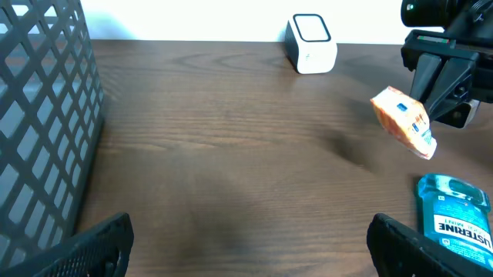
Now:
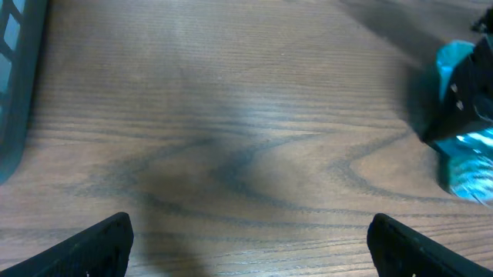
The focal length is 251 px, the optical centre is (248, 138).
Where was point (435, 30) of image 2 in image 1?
[402, 153]
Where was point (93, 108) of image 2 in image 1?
hidden
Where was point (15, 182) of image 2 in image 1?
out of view
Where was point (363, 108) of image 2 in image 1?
[351, 233]
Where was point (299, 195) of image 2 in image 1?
out of view
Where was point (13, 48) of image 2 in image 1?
[65, 217]
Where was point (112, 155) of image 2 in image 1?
out of view
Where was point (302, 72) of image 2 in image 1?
[294, 205]
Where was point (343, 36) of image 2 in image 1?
[325, 168]
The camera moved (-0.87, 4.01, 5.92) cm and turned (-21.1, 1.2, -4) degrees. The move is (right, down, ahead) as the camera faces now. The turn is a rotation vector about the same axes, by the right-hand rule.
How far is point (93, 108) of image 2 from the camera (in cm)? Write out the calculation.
In image 1: hidden, so can't triangulate
Depth by eye ≈ 22.0 cm
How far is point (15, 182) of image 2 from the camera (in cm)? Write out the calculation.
In image 1: out of view, so can't triangulate
Depth by eye ≈ 18.9 cm
